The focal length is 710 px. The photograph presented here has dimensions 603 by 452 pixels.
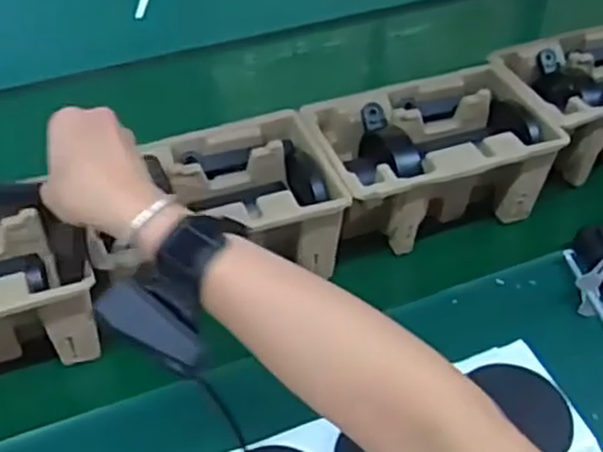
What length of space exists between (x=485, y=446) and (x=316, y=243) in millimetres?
351

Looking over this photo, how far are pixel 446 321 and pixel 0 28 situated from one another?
0.782m

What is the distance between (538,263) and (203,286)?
41.7 centimetres

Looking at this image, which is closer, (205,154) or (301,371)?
(301,371)

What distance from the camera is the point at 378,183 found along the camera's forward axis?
64.0 centimetres

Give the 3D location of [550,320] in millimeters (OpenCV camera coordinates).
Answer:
(228, 87, 646)

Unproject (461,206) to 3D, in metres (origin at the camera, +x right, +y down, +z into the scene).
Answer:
(0.167, -0.020, 0.741)

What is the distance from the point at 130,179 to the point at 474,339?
0.365 m

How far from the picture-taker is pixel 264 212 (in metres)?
0.612

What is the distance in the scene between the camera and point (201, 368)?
0.559 metres

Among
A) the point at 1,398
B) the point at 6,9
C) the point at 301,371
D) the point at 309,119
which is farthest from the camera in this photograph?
the point at 6,9

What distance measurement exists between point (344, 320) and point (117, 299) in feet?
0.441

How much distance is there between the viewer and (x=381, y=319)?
38.2 cm

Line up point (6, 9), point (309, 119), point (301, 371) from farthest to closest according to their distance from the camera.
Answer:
point (6, 9) > point (309, 119) > point (301, 371)

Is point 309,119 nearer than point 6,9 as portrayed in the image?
Yes

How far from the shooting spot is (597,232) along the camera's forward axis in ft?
2.266

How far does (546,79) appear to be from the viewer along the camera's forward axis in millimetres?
800

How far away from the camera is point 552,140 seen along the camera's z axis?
27.21 inches

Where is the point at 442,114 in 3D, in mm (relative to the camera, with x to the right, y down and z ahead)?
(147, -115, 747)

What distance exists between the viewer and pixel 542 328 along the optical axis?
64.6 centimetres

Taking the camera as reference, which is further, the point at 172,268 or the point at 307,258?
the point at 307,258

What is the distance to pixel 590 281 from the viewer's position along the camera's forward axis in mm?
657

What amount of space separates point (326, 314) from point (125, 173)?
0.162 meters
